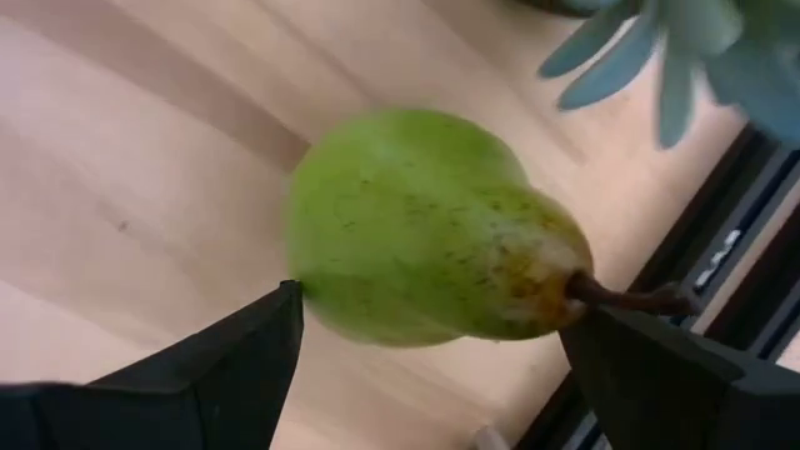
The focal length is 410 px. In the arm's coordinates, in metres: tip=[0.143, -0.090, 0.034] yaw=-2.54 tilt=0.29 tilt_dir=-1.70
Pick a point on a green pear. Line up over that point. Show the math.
Green pear: pixel (425, 231)
Going straight down, the gripper lands at: (436, 296)
Gap right in the image ≈ -0.009 m
Gap up in the image ≈ 0.021 m
Image right, in the arm's axes = (cos(yaw), sin(yaw)) = (cos(-2.54), sin(-2.54)) = (-0.824, -0.566)
Image up, in the arm's axes = (-sin(yaw), cos(yaw)) = (0.566, -0.824)
Move = gap right * image right + gap up * image up = -0.009 * (-0.824, -0.566) + 0.021 * (0.566, -0.824) = (0.019, -0.012) m
Target = tip + move = (0.143, -0.090) + (0.019, -0.012) = (0.162, -0.102) m
Length of the move = sqrt(0.019^2 + (-0.012)^2) = 0.022 m
Lined up to begin with (within 0.02 m)? 0.022 >= 0.02, so no
